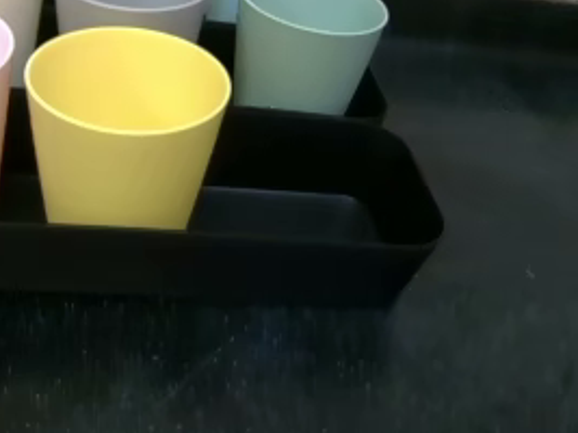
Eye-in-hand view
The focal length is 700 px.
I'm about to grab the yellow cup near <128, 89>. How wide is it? 6.6 centimetres.
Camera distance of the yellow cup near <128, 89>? 29.4 centimetres.
